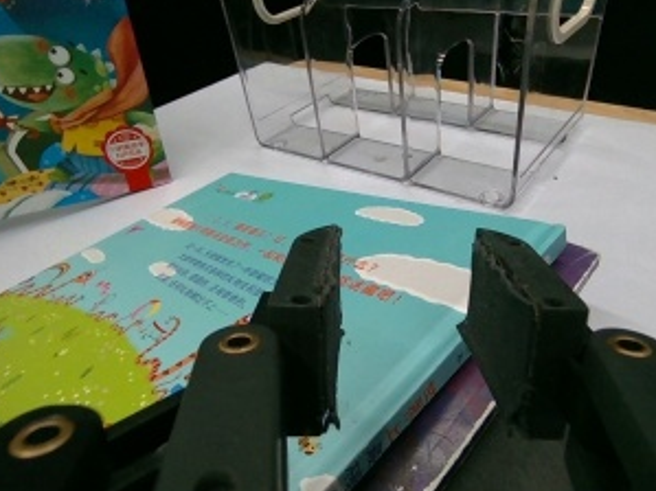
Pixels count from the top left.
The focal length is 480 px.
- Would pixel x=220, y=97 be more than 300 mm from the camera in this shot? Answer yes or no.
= yes
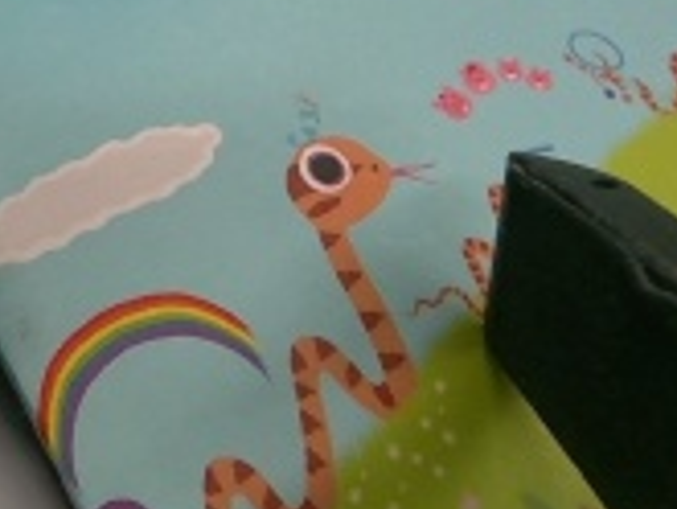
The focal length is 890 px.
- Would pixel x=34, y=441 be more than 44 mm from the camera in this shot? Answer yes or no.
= yes
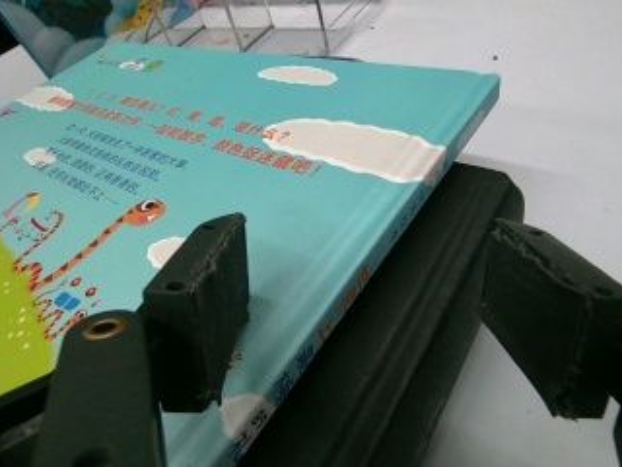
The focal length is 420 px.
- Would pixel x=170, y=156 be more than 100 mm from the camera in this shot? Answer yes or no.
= yes
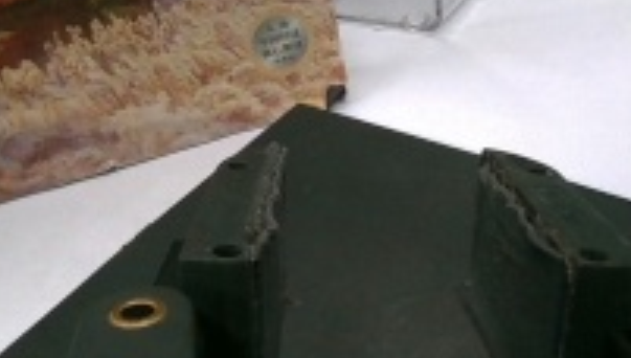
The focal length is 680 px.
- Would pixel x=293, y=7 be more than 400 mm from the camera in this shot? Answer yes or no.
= no
